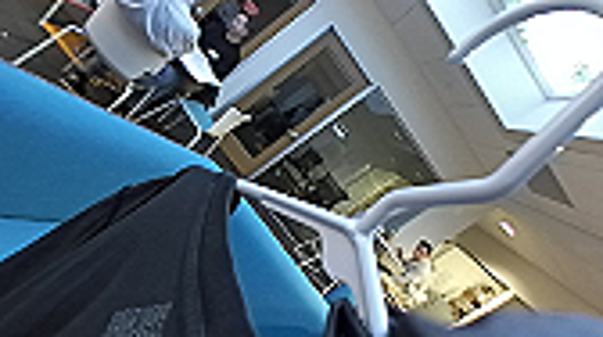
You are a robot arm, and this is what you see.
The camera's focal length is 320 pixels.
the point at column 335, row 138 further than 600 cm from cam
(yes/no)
No
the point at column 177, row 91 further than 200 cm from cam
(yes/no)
Yes
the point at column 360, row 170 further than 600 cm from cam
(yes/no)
No
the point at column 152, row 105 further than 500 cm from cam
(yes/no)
No
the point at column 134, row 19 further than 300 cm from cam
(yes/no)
No
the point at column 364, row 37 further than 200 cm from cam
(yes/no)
Yes
